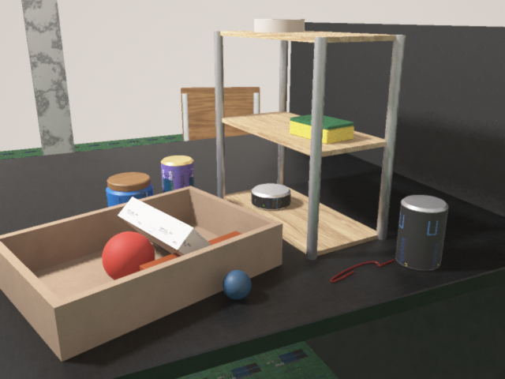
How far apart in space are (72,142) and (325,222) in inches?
56.85

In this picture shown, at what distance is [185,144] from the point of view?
5.423 ft

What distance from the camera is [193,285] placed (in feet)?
2.395

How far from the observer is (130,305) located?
0.663 m

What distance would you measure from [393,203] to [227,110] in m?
1.703

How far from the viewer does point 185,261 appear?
709 millimetres

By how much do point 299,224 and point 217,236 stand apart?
16.5 centimetres

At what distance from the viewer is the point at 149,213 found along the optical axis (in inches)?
32.26

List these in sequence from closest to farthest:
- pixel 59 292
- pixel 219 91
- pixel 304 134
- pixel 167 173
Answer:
pixel 59 292, pixel 304 134, pixel 167 173, pixel 219 91

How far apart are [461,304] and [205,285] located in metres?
0.738

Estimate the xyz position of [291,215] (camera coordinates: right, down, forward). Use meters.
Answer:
(0.080, 0.054, 1.038)

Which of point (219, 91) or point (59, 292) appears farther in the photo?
point (219, 91)

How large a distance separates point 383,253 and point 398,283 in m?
0.103

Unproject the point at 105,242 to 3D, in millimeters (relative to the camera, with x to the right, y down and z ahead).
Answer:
(-262, 93, 898)

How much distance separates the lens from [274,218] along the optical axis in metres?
1.026

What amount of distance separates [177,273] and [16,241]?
0.924 feet

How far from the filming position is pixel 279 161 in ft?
3.965

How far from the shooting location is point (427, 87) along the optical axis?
120.5 centimetres

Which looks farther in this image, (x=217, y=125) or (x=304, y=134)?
(x=217, y=125)

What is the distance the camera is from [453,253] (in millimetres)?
893

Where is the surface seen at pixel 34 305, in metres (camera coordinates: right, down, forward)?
(-0.282, 0.151, 0.652)

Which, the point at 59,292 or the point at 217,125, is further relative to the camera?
the point at 217,125

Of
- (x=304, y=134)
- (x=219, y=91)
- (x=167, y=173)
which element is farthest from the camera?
(x=219, y=91)
